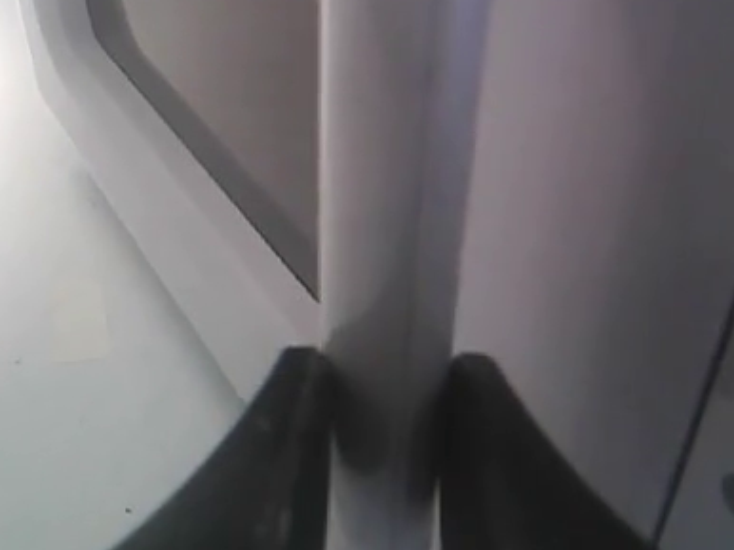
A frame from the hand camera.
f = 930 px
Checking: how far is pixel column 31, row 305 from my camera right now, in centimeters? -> 32.6 centimeters
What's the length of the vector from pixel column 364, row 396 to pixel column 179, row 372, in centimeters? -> 20.4 centimeters
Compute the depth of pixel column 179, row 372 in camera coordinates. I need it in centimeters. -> 30.5 centimeters
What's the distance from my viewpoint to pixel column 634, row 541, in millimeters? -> 80 millimeters
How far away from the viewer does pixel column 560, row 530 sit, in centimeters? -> 8.1 centimeters
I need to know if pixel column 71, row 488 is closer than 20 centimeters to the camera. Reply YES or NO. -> NO
